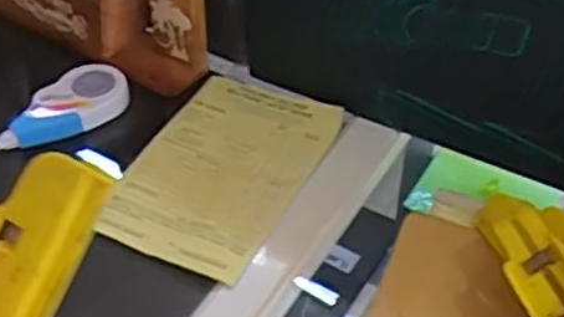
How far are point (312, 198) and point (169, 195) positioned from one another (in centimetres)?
8.6

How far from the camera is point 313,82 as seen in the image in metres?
0.499

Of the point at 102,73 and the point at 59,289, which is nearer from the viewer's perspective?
the point at 59,289

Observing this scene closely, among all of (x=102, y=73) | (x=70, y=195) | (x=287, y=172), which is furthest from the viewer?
(x=102, y=73)

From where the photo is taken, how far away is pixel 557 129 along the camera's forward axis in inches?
16.76

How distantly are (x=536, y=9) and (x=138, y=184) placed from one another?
24.4cm

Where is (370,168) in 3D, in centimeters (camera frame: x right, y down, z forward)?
(5.4, 0.6, 46.9)

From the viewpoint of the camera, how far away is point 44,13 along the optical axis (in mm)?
556

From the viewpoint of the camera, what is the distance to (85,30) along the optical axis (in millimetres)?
537

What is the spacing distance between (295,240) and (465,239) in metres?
0.095

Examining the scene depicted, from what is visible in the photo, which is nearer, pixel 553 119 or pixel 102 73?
pixel 553 119

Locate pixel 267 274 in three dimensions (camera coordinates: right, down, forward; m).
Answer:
(-0.008, 0.062, 0.412)

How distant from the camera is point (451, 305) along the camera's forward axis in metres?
0.394

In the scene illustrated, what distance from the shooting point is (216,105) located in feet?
1.678

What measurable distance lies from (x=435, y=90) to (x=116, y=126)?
0.210 m

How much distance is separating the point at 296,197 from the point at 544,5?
0.170 metres

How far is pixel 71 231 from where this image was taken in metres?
0.257

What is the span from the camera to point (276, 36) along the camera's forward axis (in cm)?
49.5

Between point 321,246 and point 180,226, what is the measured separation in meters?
0.081

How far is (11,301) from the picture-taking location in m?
0.259

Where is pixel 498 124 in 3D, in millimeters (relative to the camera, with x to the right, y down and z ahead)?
(125, -19, 448)

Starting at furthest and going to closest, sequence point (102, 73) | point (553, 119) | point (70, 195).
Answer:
point (102, 73) > point (553, 119) > point (70, 195)

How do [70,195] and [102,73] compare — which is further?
[102,73]
